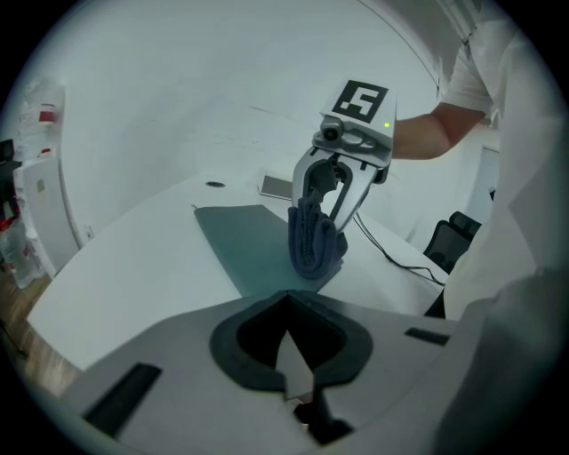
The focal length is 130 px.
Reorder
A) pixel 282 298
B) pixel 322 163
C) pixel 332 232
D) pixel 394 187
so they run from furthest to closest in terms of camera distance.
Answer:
pixel 394 187
pixel 322 163
pixel 332 232
pixel 282 298

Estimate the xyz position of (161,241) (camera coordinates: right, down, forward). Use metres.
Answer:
(-0.161, 0.021, 0.137)

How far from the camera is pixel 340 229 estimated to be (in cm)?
14.5

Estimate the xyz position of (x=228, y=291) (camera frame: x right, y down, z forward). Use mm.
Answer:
(-53, 62, 111)

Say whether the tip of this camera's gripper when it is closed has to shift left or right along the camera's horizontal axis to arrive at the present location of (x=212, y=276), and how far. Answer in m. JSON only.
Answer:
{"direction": "left", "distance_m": 0.082}

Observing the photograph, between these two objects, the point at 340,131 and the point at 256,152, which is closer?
the point at 340,131

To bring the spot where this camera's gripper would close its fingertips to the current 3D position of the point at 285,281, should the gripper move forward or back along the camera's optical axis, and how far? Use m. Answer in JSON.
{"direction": "forward", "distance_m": 0.029}

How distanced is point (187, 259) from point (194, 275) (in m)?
0.03

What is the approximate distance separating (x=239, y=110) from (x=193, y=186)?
0.35 meters

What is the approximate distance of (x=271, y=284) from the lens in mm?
132

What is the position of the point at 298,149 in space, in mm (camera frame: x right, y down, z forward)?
(57, -336, 547)

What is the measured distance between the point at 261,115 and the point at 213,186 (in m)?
0.34

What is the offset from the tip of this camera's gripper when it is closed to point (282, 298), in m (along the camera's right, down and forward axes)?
(-0.010, 0.002, -0.016)

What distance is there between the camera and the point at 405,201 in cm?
85.0

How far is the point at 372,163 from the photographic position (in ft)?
0.43

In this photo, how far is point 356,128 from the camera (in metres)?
0.12

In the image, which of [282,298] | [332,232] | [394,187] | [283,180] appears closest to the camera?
[282,298]

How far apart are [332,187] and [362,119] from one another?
10.3 cm

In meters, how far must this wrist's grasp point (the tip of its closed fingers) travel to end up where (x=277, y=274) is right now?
0.04

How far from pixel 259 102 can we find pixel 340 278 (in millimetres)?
641

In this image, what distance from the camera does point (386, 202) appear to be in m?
0.81

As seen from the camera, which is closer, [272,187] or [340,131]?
[340,131]

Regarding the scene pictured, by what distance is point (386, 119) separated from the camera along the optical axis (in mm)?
95

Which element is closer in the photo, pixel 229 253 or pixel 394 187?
pixel 229 253

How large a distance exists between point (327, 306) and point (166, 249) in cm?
18.0

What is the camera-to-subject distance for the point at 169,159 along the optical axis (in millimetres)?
419

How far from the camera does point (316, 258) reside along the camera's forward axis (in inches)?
5.18
